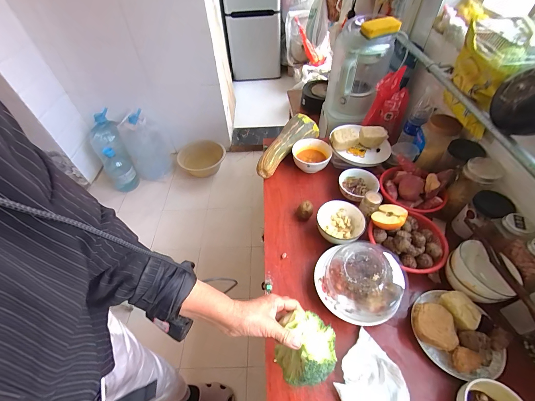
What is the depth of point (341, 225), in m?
0.65
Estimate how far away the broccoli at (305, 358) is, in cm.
41.7
